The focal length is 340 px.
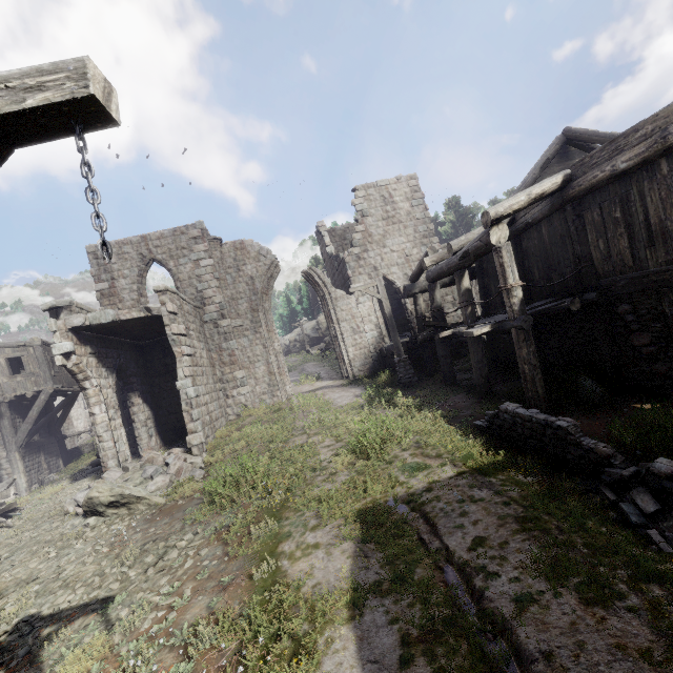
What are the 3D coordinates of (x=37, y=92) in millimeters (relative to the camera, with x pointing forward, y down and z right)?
(1406, -1022, -1250)

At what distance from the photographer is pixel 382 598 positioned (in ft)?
12.9

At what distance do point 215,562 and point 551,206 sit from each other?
1106cm

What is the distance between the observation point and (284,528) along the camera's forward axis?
19.9 feet

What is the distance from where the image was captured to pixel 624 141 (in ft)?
22.8

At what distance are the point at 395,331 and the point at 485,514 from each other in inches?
397

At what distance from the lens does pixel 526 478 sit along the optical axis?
17.0 ft

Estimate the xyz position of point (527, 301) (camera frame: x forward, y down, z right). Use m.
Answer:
(10.68, -1.12, 6.06)

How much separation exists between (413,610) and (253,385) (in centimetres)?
1527

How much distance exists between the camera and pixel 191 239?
1811 cm

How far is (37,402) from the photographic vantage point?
730 inches

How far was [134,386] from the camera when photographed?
1513 cm

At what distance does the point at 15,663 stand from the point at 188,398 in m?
8.15

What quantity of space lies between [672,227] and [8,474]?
2752 centimetres

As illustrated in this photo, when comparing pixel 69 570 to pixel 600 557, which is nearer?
pixel 600 557

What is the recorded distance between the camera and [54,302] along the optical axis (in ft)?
37.0

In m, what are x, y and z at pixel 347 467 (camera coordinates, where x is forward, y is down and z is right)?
(7.82, 3.04, 0.26)

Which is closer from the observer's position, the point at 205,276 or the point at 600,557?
the point at 600,557

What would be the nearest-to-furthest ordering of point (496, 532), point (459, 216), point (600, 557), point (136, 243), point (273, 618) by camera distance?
point (600, 557) < point (273, 618) < point (496, 532) < point (136, 243) < point (459, 216)

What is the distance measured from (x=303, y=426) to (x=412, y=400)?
400cm

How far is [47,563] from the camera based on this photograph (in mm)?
7457

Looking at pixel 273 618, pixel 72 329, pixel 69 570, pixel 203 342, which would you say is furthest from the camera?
pixel 203 342

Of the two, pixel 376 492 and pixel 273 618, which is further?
pixel 376 492
